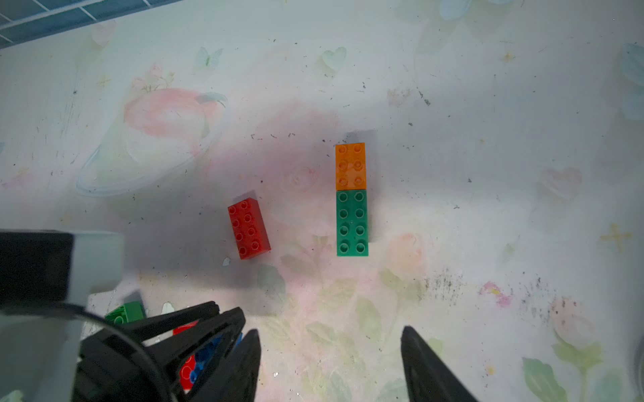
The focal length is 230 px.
If motion from the red lego brick at [247, 221]'s position to the green brick at [352, 226]'s position continued one more equal step, would it end up to the right or left of the green brick at [352, 226]? -> right
From the camera's view, which side of the orange brick at [350, 152] should I push, right or left, to slide it away from the red lego brick at [247, 221]? -> left
